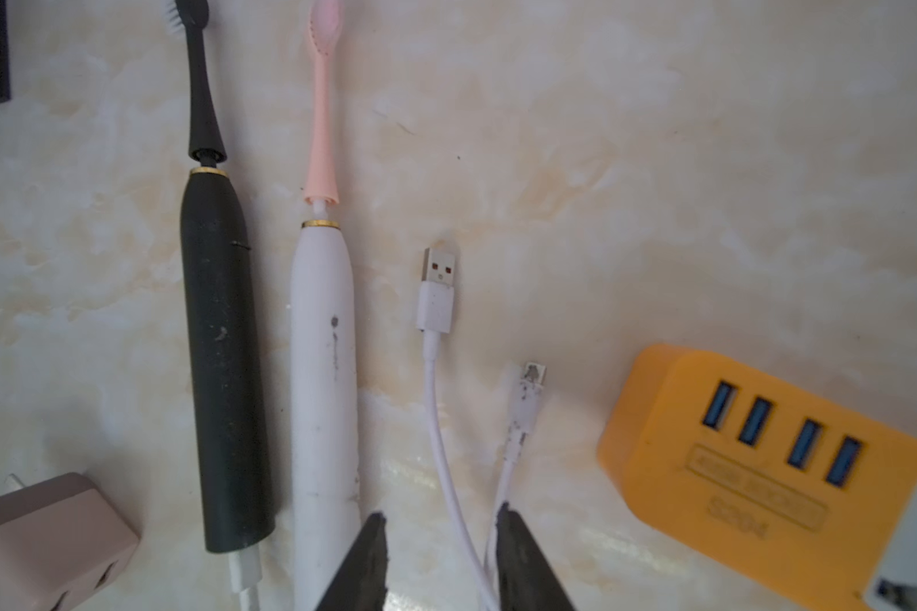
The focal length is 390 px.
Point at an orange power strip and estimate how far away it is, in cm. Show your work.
Position in the image: (829, 504)
Edges: (786, 597), (865, 416)
Apparent span = sqrt((865 - 786)^2 + (597 - 416)^2) = 197 px
Actual span: about 4.8 cm
Depth = focal length * actual span / apparent span = 390 * 4.8 / 197 = 9.5 cm
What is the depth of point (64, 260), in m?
0.181
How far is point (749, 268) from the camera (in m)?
0.131
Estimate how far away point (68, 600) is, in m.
0.146
